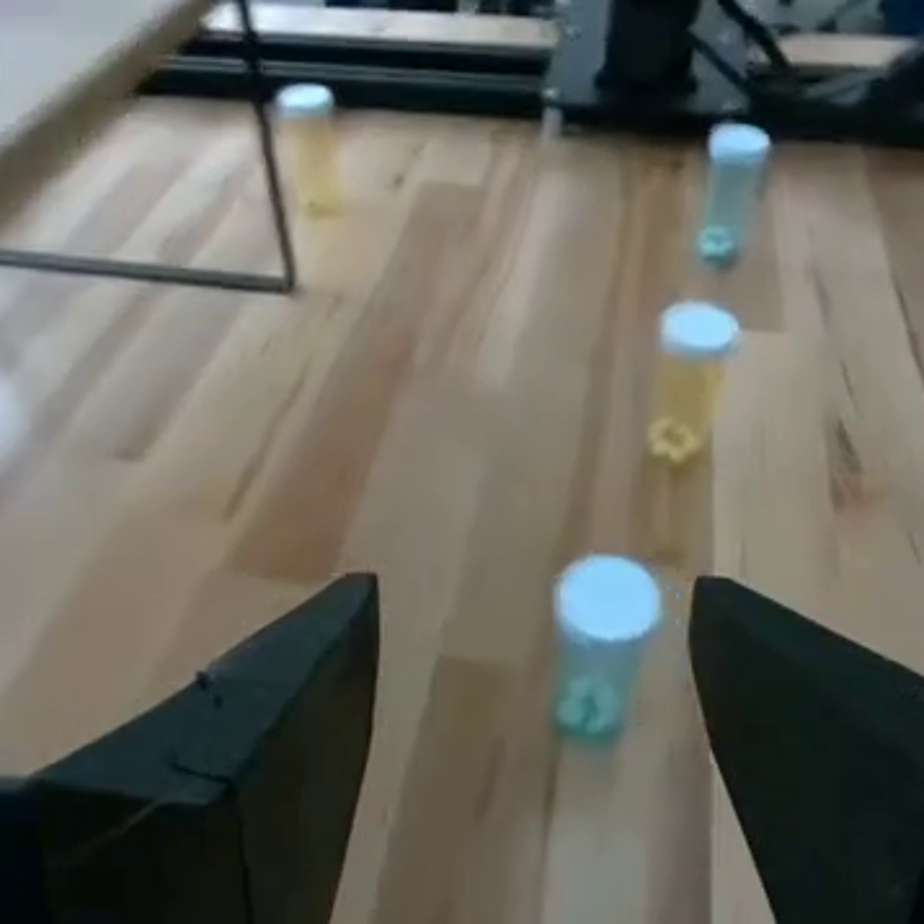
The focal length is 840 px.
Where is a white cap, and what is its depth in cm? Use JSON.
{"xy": [605, 589], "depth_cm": 21.7}
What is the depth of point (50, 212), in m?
0.47
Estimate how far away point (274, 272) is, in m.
0.43
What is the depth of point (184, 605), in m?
0.29
